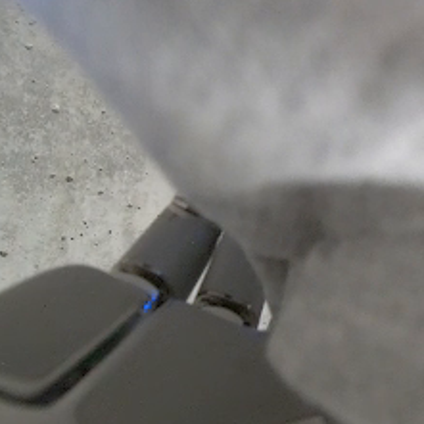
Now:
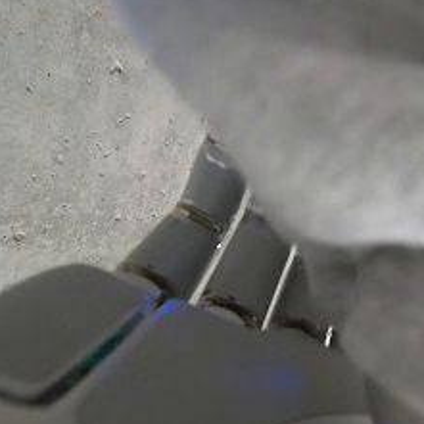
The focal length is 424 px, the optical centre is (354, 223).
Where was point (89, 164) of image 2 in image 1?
[8, 33]
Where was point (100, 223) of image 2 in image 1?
[31, 115]
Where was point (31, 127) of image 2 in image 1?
out of view
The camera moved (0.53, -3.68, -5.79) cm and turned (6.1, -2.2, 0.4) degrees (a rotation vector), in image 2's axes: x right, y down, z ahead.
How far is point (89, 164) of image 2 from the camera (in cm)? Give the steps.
In image 1: (8, 33)
Lens distortion: small, but non-square pixels can throw off triangulation
Depth by eye ~ 35.3 cm
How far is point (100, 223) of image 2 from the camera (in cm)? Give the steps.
In image 1: (31, 115)
Lens distortion: small, but non-square pixels can throw off triangulation
Depth by eye ~ 37.6 cm
